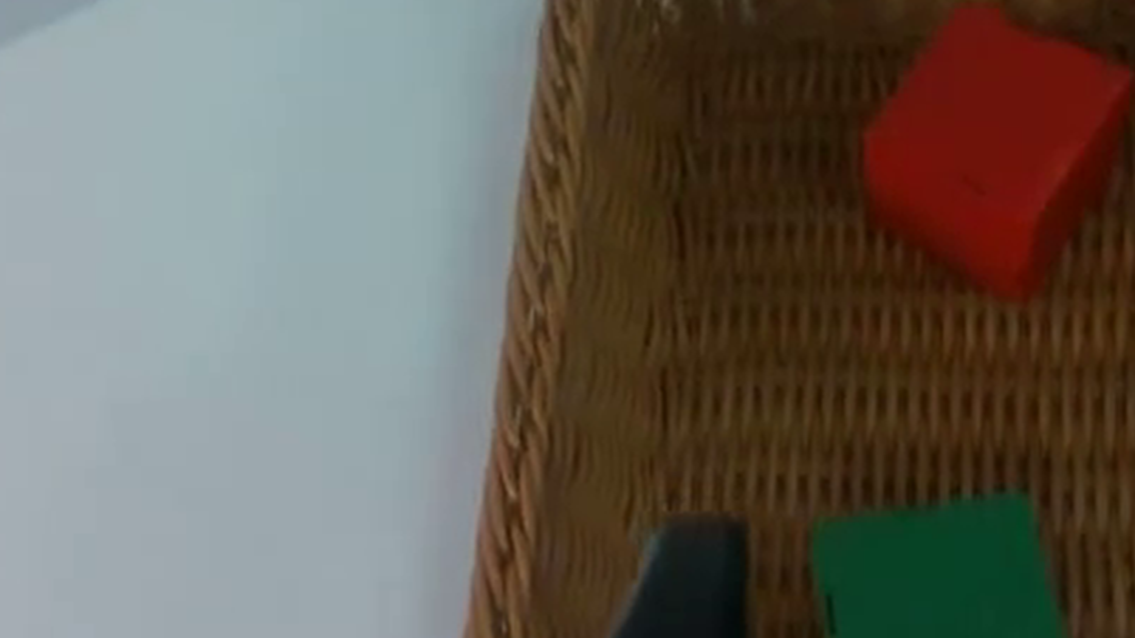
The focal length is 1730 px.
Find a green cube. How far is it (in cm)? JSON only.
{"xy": [944, 630], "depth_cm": 36.3}
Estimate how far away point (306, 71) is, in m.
0.526
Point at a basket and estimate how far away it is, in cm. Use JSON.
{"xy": [537, 297], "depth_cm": 41.0}
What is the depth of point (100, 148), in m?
0.520
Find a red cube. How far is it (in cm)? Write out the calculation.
Location: (995, 151)
Edges: (926, 250), (1063, 36)
Size in the image = sqrt((1063 - 926)**2 + (250 - 36)**2) = 254 px
Actual size ~ 6.6 cm
Depth = focal length * actual size / size in the image = 1730 * 6.6 / 254 = 45.0 cm
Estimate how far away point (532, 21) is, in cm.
52.6
